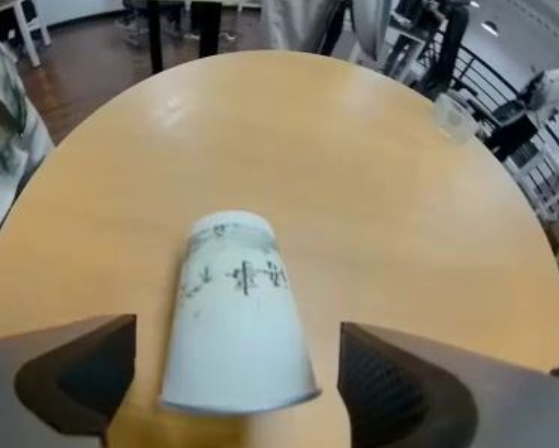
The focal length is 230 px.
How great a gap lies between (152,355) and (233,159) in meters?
0.163

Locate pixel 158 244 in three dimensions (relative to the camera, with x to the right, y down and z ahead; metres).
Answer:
(-0.080, 0.015, 0.136)

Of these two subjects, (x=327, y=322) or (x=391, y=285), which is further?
(x=391, y=285)

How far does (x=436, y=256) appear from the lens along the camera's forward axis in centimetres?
21.3

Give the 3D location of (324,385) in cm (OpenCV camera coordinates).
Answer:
(3.1, 10.0, 12.6)

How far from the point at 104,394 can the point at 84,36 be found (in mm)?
3682

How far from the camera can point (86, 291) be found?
0.344 ft

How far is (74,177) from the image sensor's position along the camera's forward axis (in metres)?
0.134

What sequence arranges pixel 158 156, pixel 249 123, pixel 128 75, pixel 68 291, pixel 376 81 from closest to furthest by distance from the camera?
pixel 68 291 < pixel 158 156 < pixel 249 123 < pixel 376 81 < pixel 128 75

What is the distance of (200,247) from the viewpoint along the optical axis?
0.114 metres

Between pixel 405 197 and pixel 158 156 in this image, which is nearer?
pixel 158 156

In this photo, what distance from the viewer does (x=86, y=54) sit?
142.2 cm

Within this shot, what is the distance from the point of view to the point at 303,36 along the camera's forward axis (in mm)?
688

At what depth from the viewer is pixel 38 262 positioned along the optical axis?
9.8cm

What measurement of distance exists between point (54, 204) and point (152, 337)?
12.6cm

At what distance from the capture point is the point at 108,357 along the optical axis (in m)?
0.060

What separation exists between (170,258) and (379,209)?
0.633ft

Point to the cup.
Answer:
(237,310)
